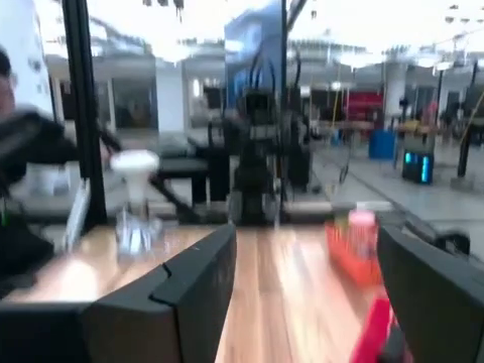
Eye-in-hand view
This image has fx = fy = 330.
(1) What forward distance along the approach axis separates the fingertips from the red basket at x=358, y=262 (millimeters)? A rough figure will do. Digits only.
Solution: 347
(2) In the wrist-mounted camera's picture, how far above or below the tool's aim does the red basket at x=358, y=262 appear (millimeters)? A rough figure will do.
Solution: 246 down
(3) Which side of the fingers is the red basket at x=358, y=262 on, and how far over (millimeters)? A rough figure will do.
Solution: 118 to the right
